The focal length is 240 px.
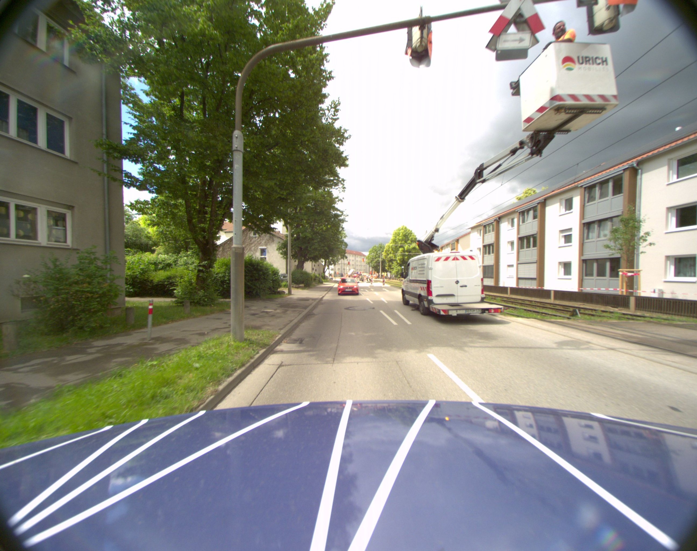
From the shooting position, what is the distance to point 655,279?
1380 centimetres

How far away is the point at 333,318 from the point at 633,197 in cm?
1946

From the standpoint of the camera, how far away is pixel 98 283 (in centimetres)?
563

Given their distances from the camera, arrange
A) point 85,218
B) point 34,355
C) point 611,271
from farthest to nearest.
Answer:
1. point 611,271
2. point 85,218
3. point 34,355

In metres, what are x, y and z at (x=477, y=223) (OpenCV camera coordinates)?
(18.64, -7.91, 35.61)

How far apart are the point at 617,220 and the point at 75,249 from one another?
2317cm

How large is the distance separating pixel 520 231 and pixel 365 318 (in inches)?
921

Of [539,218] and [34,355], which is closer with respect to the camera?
[34,355]

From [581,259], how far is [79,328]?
85.8 ft

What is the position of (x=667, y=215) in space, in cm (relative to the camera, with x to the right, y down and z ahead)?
(1734, -339, 1336)

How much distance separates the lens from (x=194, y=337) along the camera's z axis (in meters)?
6.19

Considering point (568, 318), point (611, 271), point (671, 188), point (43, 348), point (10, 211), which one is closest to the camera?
point (43, 348)

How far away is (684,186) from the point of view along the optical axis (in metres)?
12.6

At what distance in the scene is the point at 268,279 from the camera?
51.0 ft

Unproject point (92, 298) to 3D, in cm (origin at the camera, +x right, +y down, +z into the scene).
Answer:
(-551, 44, 524)

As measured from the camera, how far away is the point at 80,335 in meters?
5.73

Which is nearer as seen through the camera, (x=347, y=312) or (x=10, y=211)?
(x=10, y=211)

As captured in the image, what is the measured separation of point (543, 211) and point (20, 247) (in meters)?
30.4

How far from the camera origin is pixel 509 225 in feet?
89.6

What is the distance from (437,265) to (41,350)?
9.80m

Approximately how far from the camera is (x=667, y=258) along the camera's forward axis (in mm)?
13402

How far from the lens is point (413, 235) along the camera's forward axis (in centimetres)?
7763
